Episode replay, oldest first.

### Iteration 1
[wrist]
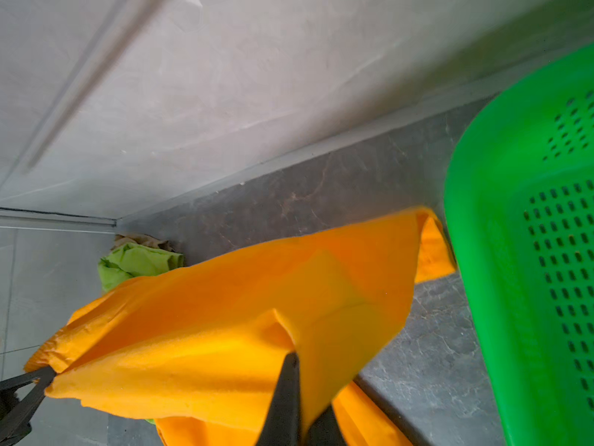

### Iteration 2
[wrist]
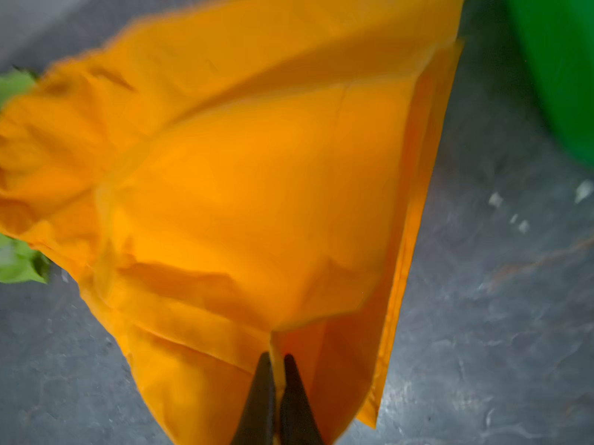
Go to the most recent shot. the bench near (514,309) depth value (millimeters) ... 190
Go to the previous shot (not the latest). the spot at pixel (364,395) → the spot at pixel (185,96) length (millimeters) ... 341
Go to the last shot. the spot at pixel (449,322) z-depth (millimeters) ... 200
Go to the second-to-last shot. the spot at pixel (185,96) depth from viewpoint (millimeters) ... 247
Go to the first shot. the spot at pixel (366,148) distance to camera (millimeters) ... 291
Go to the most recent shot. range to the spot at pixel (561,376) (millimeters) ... 182
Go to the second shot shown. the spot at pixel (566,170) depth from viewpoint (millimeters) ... 184
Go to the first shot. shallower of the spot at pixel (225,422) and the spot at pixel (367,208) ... spot at pixel (225,422)
